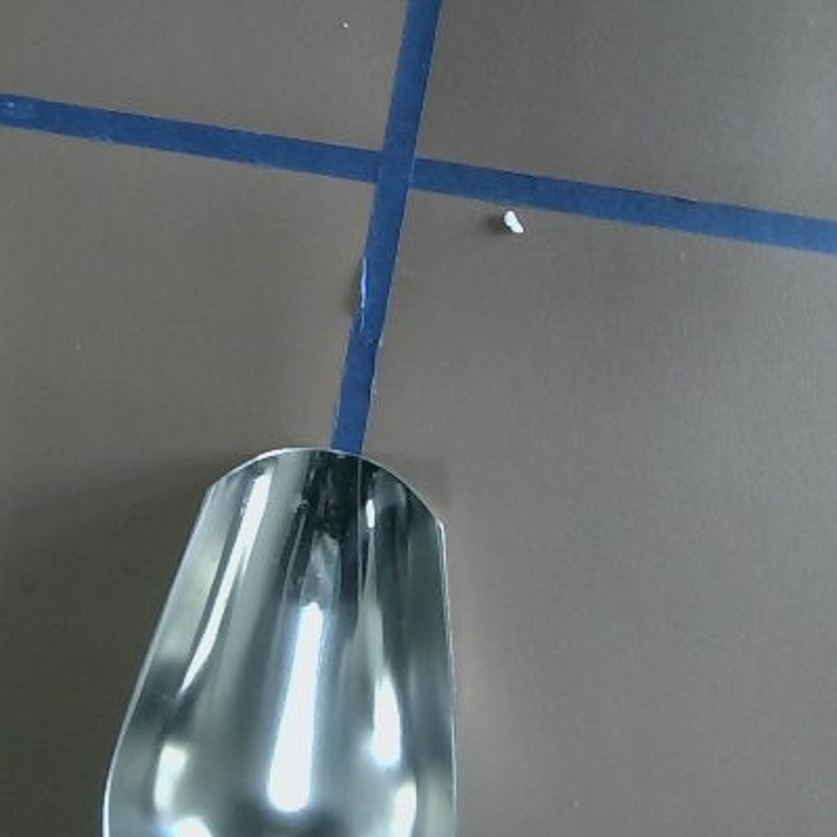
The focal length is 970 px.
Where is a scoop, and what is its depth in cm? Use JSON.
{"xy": [289, 727], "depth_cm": 28.4}
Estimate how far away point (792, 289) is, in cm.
29.2
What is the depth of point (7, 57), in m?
0.31
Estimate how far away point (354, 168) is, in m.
0.30
